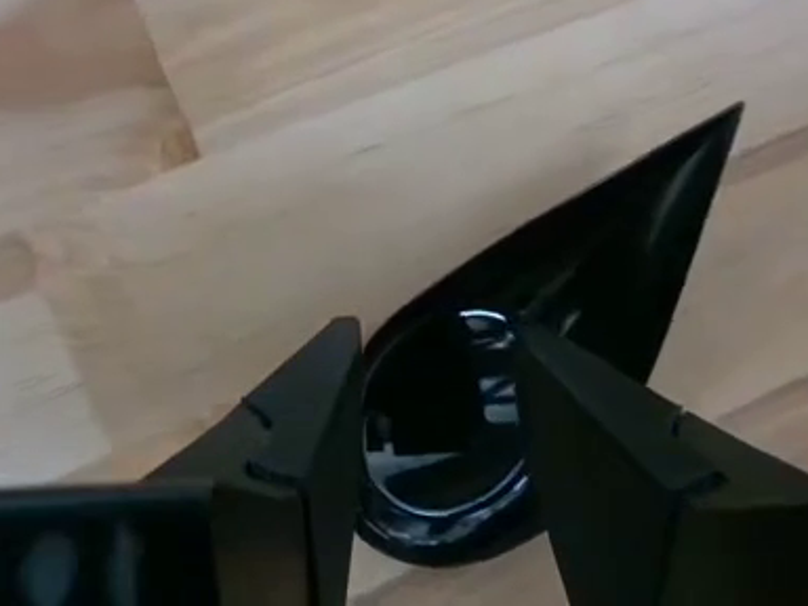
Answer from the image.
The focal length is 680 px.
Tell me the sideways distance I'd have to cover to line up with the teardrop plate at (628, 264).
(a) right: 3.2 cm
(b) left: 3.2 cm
(a) right: 3.2 cm
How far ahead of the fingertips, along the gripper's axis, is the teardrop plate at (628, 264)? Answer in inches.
0.5 in
